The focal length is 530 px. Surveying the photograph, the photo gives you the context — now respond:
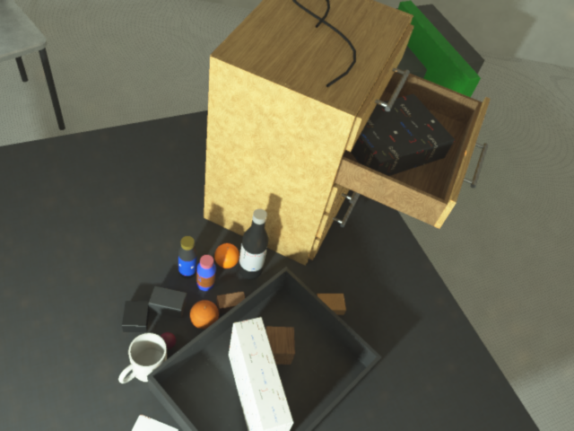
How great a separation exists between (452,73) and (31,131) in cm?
182.8

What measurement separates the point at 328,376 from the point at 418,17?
1725mm

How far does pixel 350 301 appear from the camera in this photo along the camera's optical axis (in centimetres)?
133.1

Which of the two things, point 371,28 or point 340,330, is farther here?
point 340,330

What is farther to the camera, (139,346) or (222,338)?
(222,338)

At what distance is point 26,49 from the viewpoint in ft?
6.57

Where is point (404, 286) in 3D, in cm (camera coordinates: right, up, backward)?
(30.3, -18.4, -138.0)

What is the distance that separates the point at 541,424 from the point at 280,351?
1256 mm

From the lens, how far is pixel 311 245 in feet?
4.27

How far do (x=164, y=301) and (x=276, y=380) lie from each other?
34.6cm

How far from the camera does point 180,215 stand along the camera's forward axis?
1410mm

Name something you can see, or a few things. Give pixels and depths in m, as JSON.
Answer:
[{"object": "block", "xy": [168, 302], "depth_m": 1.210}, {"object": "bottle", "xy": [254, 247], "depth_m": 1.214}, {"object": "box", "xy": [229, 301], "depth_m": 1.248}]

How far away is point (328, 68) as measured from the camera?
1.04 metres

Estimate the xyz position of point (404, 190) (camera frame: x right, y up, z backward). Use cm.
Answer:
(23.4, 4.9, -107.1)

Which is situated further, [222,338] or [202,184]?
[202,184]

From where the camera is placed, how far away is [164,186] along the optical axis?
57.52 inches

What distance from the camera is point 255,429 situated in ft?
3.36

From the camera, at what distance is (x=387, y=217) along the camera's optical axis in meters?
1.51
